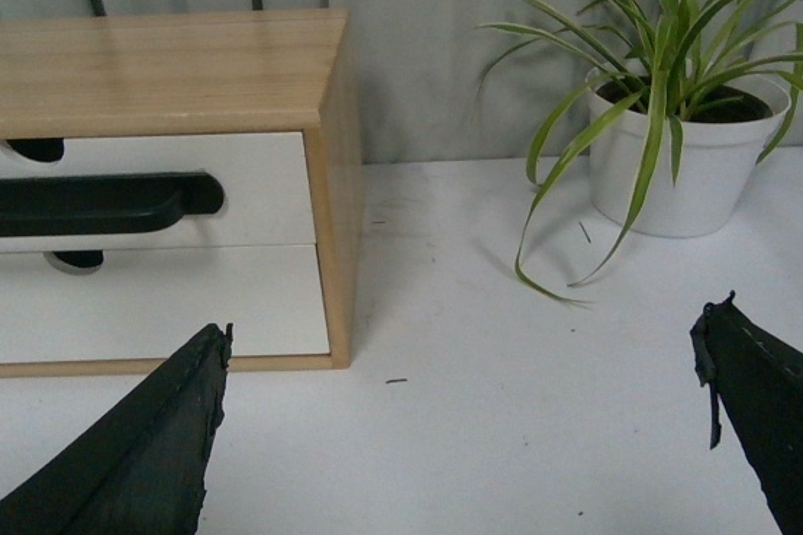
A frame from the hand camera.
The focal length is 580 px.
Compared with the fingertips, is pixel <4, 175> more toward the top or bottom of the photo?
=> top
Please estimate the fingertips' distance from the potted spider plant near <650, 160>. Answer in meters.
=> 0.427m
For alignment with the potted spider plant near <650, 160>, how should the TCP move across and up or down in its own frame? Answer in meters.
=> 0.203m to the right; 0.141m down
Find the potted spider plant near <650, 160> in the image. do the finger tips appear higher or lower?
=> lower
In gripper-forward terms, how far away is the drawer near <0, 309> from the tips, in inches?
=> 9.1in
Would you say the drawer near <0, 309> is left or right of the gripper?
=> left
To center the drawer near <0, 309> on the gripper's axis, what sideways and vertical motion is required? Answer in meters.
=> 0.283m to the left; 0.199m down
